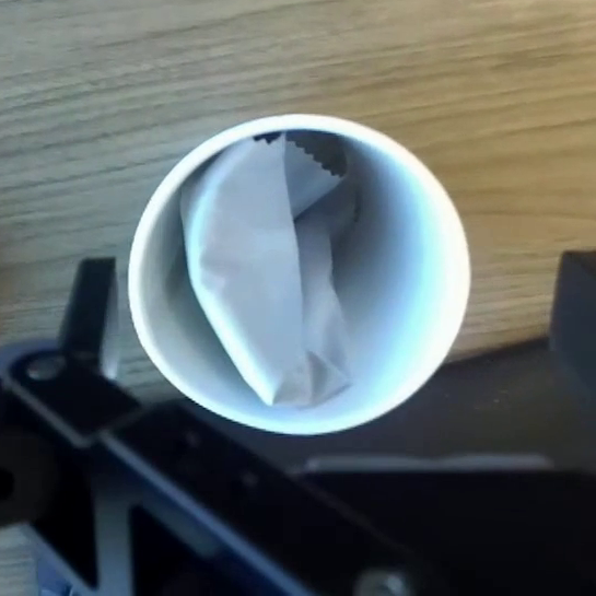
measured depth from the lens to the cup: 23.5 centimeters
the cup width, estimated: 8.8 centimeters
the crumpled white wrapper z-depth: 22.5 centimeters
